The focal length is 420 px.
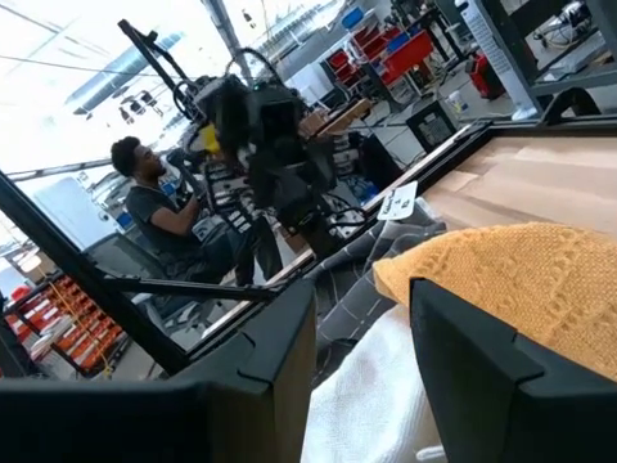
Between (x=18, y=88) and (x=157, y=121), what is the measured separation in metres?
1.376

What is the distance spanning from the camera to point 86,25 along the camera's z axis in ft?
14.956

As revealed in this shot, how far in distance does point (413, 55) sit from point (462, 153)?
417.6 centimetres

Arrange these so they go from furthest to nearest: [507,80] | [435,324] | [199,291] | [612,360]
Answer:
[507,80] > [199,291] > [612,360] > [435,324]

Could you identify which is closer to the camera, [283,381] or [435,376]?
[283,381]

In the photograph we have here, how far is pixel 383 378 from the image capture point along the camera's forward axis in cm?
26.3

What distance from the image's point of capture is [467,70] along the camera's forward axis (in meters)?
4.204

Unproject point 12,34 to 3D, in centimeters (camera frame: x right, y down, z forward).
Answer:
(-287.4, -191.9, 410.1)

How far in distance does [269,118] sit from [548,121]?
1.323ft

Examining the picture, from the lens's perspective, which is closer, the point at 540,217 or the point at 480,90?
the point at 540,217

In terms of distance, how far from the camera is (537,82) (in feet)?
6.126

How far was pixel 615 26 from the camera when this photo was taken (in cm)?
131.2

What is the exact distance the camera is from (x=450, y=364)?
0.080 metres

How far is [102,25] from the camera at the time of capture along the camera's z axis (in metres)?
4.607

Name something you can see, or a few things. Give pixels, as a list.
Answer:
- person (148, 180)

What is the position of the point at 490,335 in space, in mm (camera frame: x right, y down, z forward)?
(32, 18, 71)

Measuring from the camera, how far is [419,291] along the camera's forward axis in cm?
9.7

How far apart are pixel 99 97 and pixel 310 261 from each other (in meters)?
4.918
